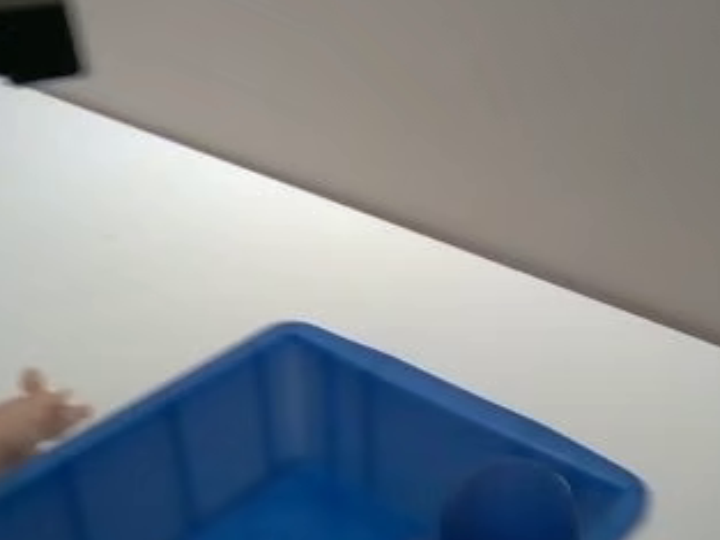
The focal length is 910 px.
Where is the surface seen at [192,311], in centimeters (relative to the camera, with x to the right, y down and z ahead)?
(-9.7, 2.6, 54.4)

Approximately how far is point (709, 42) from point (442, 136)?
0.188 m

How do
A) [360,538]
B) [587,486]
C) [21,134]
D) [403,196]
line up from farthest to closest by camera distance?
[21,134] → [403,196] → [360,538] → [587,486]

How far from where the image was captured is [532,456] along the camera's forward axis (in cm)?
32.0

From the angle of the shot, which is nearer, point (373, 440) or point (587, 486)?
point (587, 486)

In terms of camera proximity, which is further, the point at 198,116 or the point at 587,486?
the point at 198,116

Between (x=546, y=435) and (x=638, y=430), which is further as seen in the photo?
(x=638, y=430)

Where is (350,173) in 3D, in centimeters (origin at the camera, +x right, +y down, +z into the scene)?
(-0.5, -6.7, 66.3)

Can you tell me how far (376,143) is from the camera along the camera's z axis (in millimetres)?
638

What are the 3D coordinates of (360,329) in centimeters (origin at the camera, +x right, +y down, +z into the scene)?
(0.1, 3.5, 52.3)

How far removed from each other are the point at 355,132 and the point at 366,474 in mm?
315

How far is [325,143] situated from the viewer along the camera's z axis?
26.30 inches

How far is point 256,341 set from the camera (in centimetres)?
38.4

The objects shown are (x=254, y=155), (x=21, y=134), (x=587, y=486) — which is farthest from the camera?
(x=21, y=134)

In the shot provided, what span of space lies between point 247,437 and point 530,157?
271mm

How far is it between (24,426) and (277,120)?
1.190ft

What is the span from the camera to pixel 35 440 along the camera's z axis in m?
0.385

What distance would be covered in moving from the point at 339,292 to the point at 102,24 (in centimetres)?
37.0

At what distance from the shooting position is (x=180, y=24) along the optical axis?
72.1 cm

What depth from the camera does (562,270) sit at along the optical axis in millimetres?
568

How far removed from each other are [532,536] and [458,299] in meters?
0.402

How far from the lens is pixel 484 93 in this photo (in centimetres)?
56.8

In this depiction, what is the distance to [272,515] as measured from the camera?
38.3cm
